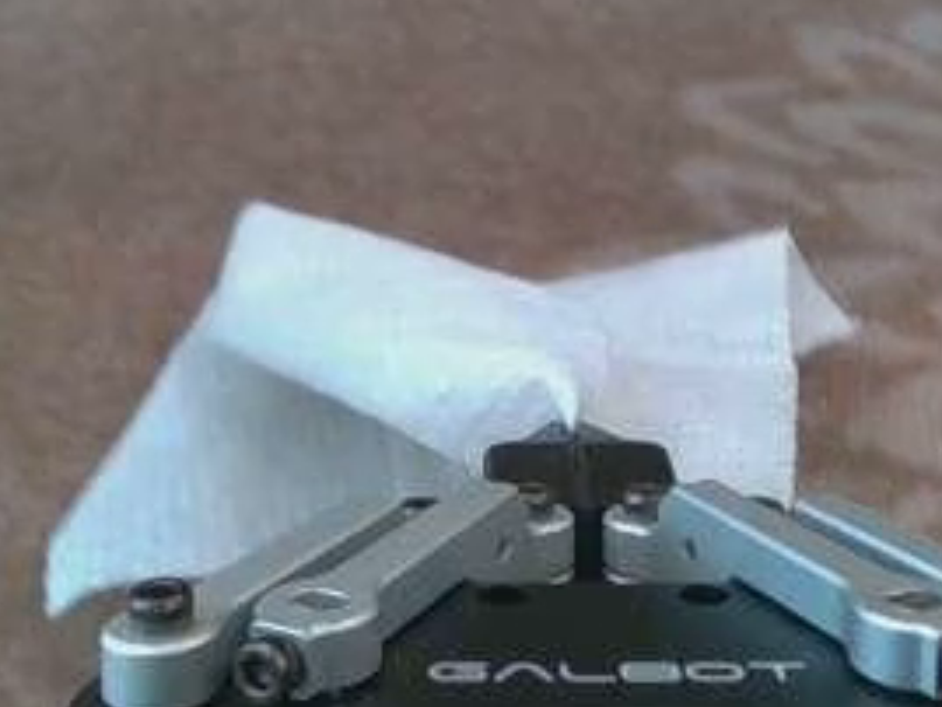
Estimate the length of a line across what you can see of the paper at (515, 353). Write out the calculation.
Physical size ≈ 16.0 cm
Edges: (141, 411), (836, 304)
Size in pixels = √((836 - 141)² + (411 - 304)²) = 703 px
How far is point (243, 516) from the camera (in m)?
0.26
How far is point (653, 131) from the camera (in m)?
0.40
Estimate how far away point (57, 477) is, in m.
0.28
